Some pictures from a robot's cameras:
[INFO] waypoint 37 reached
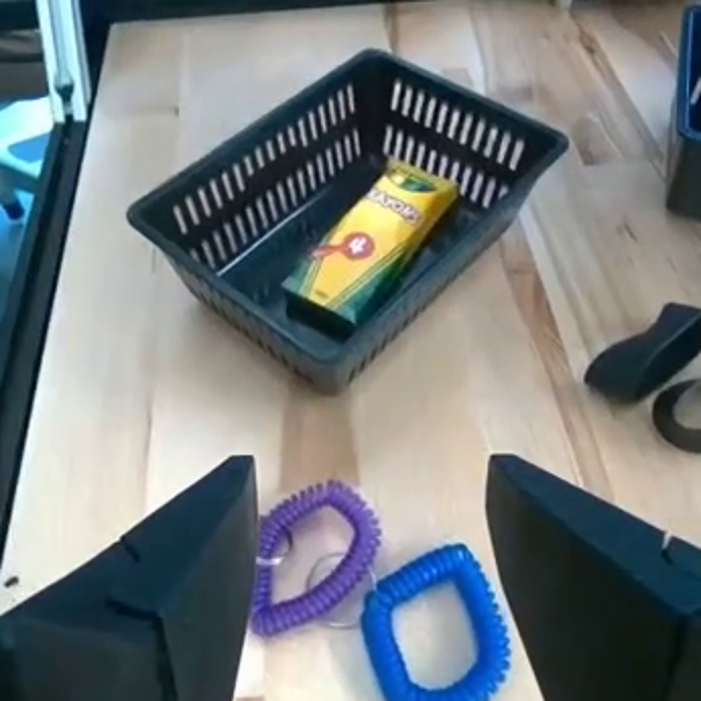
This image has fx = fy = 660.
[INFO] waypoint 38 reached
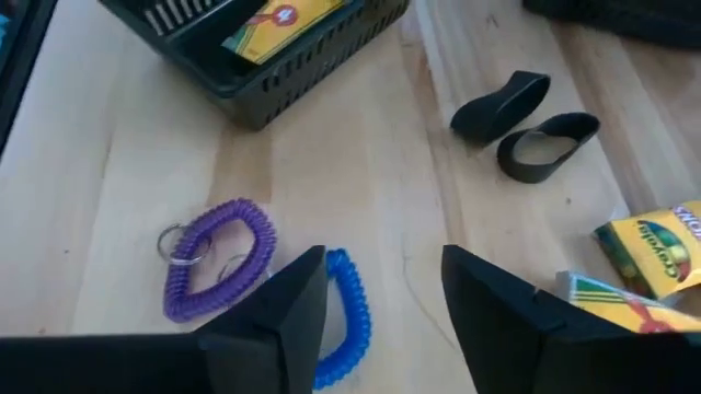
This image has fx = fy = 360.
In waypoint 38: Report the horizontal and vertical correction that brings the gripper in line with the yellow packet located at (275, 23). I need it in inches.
Adjust 2.3 inches to the left and 3.0 inches up.
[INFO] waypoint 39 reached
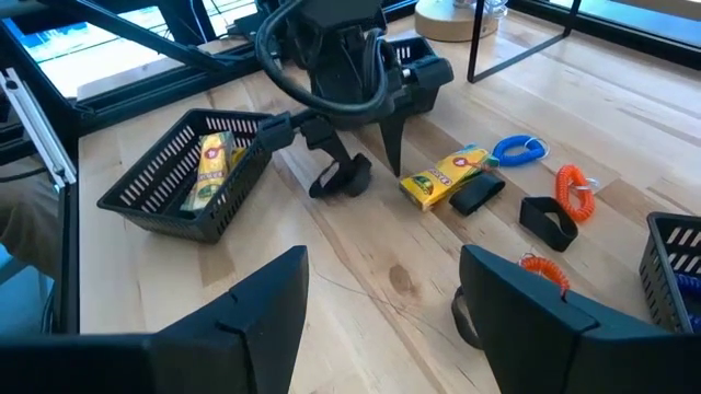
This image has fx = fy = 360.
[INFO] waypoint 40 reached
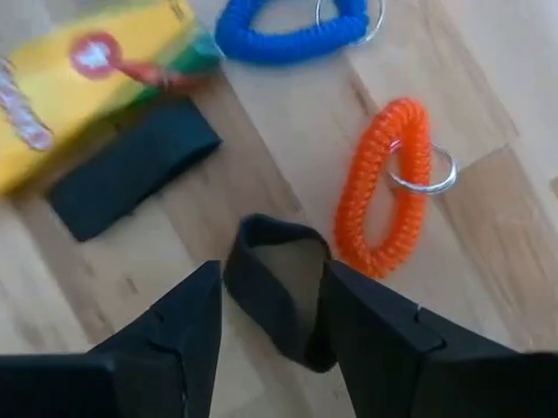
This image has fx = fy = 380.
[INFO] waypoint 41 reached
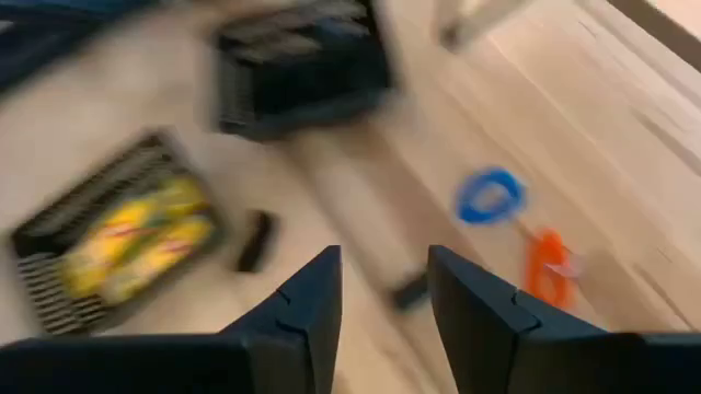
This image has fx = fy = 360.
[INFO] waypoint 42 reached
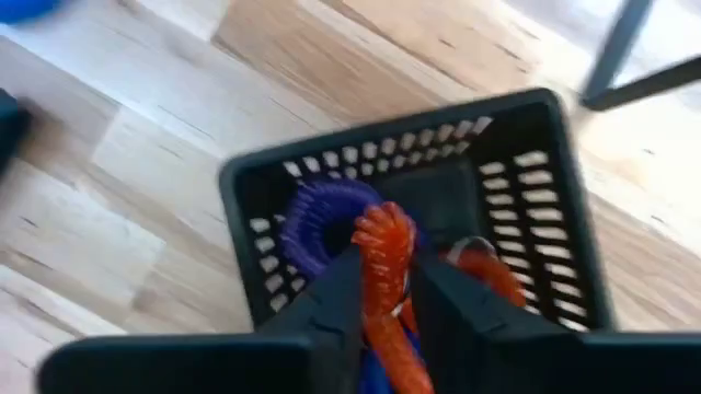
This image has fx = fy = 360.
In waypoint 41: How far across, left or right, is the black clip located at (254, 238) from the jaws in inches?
That's 3.9 inches to the left.
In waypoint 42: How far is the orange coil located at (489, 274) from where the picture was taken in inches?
Its depth is about 5.7 inches.
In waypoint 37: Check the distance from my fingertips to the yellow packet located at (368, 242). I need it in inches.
Something like 7.9 inches.
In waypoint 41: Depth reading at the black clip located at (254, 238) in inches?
That's 12.0 inches.
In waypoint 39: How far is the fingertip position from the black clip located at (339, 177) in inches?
I estimate 10.2 inches.
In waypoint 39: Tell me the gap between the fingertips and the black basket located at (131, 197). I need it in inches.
About 13.1 inches straight-line.
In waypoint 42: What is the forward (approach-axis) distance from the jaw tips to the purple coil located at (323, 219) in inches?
1.4 inches more.
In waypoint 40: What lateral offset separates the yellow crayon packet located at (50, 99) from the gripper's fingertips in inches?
It's 2.8 inches to the left.
